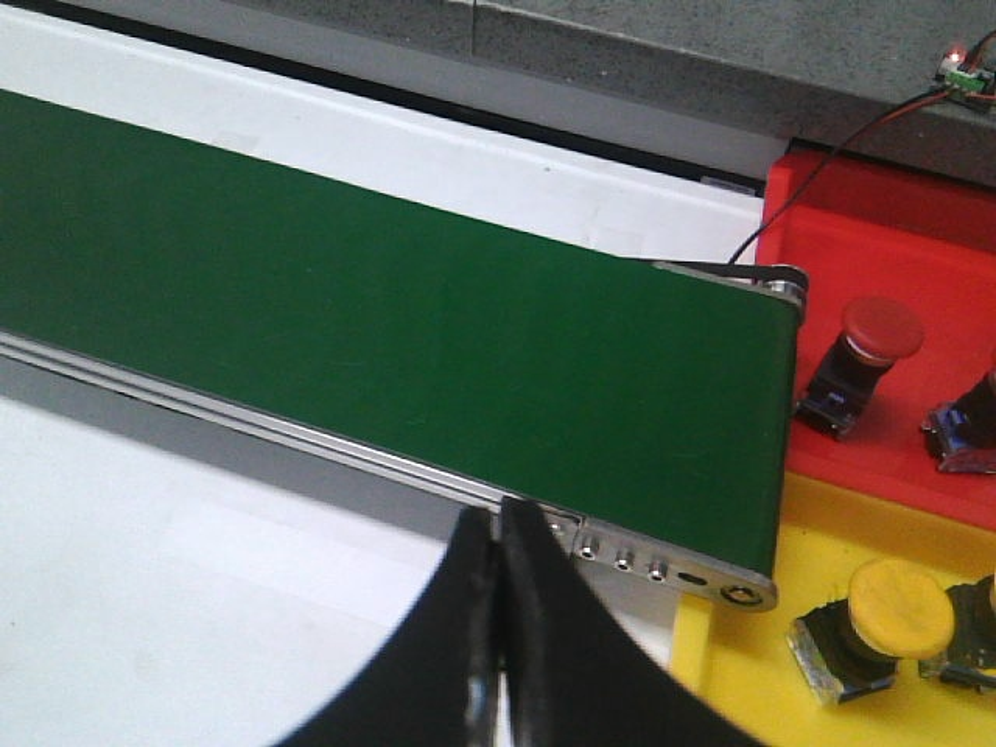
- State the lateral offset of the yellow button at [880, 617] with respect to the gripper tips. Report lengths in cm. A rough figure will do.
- 14 cm to the right
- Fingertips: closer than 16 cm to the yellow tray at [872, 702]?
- No
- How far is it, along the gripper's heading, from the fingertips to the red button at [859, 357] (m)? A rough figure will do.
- 0.25 m
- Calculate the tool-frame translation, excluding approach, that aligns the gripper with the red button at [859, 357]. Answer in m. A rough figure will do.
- 0.17 m to the right, 0.06 m down
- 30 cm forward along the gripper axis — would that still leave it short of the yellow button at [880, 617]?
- No
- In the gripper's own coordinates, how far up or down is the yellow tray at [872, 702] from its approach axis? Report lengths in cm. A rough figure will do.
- 19 cm down
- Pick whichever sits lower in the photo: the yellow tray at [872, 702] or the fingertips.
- The yellow tray at [872, 702]
